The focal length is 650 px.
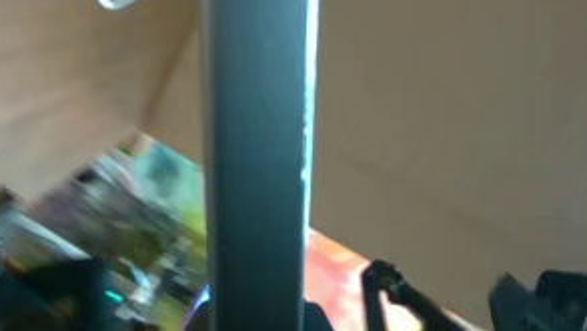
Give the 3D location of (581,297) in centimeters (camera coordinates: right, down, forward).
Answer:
(15.9, 7.2, 37.4)

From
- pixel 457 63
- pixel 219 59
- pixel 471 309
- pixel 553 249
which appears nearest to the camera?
pixel 219 59

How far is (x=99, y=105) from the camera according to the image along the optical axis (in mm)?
761

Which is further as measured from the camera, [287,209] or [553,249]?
[553,249]

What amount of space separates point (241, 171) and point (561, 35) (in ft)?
2.887

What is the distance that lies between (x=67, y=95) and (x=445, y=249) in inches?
23.68

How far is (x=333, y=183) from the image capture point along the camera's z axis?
3.255 ft

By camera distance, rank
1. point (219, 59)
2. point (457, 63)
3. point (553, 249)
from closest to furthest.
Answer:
1. point (219, 59)
2. point (457, 63)
3. point (553, 249)

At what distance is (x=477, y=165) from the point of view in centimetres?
93.3

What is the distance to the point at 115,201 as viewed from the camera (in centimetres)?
251.5

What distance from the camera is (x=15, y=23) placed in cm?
47.5

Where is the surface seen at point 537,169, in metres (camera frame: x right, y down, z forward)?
(0.337, 0.004, 0.917)

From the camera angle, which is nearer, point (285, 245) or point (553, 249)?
point (285, 245)

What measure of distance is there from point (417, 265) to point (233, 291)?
3.213 ft

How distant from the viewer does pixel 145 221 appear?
8.303ft

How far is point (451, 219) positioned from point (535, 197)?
0.394ft

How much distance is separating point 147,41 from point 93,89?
10.6 centimetres

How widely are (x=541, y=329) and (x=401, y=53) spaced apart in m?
0.654

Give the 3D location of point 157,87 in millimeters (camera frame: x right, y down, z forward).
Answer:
(-202, -116, 948)

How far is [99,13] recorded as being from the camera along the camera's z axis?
1.993ft

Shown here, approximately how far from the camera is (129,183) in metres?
2.577

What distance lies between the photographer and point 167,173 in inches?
99.68
